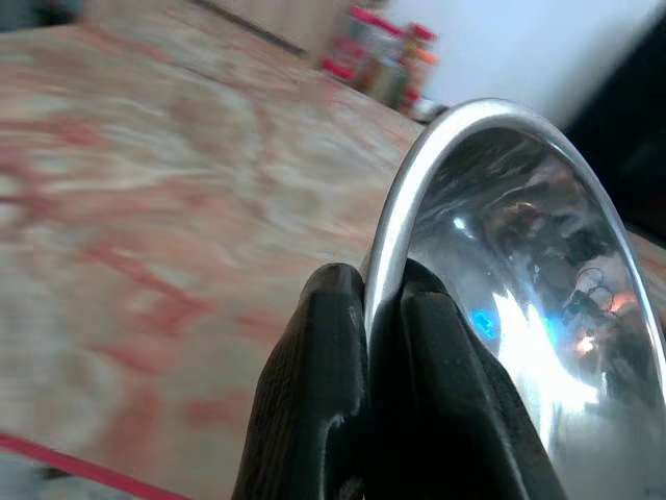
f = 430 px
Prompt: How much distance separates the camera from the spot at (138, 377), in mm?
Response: 227 mm.

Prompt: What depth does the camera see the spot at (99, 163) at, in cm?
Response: 35.3 cm.

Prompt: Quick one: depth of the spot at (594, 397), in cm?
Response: 17.3 cm.

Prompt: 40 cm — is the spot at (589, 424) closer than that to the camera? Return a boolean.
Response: True

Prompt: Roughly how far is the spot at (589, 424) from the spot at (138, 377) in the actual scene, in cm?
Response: 21.8 cm.

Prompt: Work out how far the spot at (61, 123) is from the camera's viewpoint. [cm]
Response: 37.3 cm.

